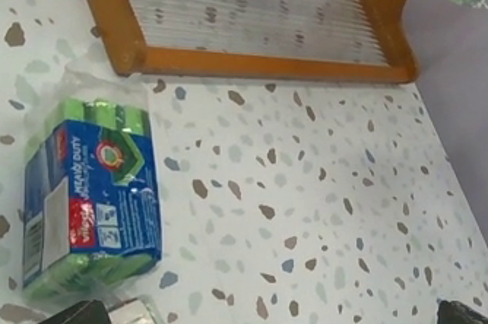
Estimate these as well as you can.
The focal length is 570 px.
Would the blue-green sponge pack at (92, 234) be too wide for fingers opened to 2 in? yes
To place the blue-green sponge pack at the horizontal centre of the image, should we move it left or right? right
